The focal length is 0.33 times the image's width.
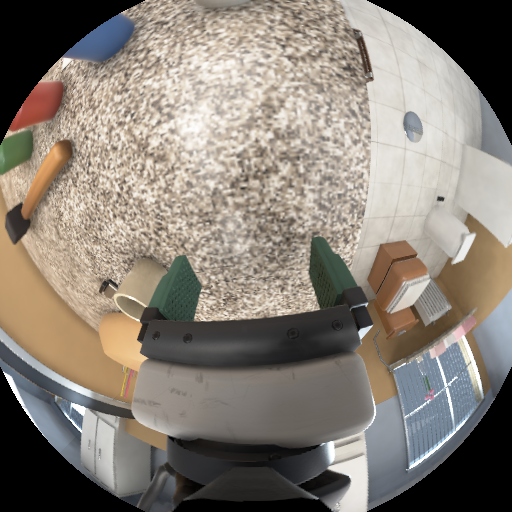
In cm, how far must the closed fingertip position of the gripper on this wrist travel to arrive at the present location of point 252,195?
6.4

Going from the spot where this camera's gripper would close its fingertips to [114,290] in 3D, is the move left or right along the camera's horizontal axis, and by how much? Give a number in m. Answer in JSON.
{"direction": "left", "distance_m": 0.246}

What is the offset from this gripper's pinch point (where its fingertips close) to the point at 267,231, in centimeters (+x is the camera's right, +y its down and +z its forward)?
(1.7, -3.2, 4.0)

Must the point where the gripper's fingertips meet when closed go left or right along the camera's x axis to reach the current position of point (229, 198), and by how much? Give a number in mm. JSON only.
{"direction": "left", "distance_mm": 20}

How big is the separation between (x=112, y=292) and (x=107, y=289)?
0.039 feet

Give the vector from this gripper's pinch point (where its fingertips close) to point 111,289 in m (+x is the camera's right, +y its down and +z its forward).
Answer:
(-0.253, 0.053, 0.086)

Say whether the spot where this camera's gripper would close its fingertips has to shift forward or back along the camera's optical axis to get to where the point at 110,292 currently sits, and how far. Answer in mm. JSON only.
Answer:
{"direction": "forward", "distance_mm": 92}

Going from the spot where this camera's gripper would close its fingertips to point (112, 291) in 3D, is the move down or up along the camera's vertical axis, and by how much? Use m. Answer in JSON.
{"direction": "down", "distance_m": 0.057}

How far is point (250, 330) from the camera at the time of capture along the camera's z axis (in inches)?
2.41

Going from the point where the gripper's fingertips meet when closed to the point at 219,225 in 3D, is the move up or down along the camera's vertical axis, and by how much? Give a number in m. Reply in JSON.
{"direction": "up", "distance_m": 0.038}

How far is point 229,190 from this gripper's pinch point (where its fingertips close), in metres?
0.07

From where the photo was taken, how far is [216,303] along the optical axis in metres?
0.25

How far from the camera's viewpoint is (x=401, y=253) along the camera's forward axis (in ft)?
3.65

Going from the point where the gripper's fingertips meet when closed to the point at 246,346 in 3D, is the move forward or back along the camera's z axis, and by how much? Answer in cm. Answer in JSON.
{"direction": "back", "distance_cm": 7.5}

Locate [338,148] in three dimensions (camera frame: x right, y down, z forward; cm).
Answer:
(7.3, -9.6, 11.5)

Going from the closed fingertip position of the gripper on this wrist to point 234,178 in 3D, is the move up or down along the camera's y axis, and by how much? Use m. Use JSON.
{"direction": "up", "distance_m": 0.075}

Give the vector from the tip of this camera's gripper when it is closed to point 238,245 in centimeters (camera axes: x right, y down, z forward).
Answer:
(-1.4, -1.8, 5.0)

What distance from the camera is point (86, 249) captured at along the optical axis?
0.574 feet

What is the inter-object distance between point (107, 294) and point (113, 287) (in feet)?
0.15
